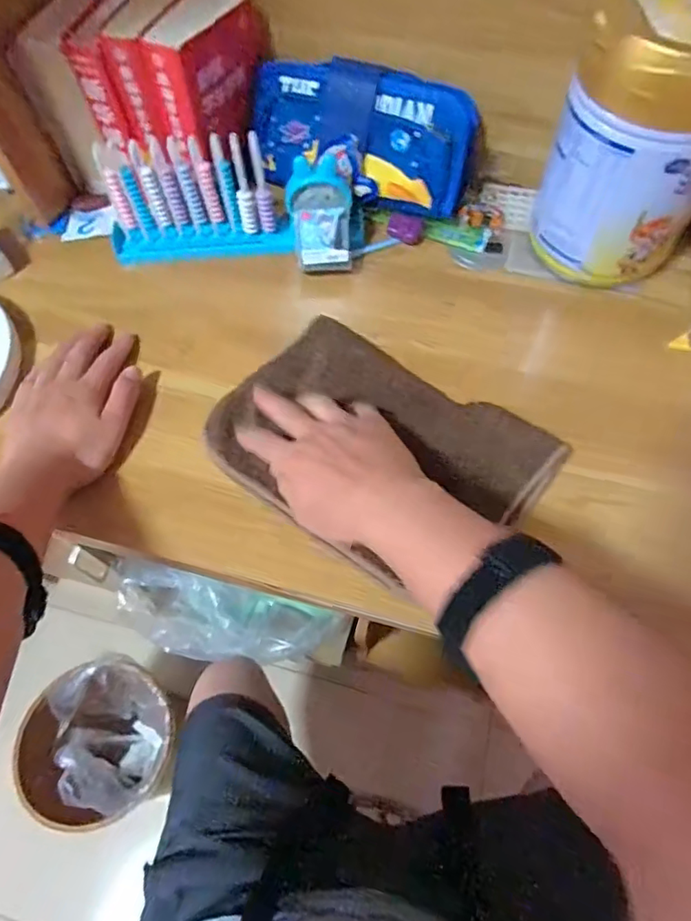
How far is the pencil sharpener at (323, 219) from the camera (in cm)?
49.5
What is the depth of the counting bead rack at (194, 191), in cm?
49.7
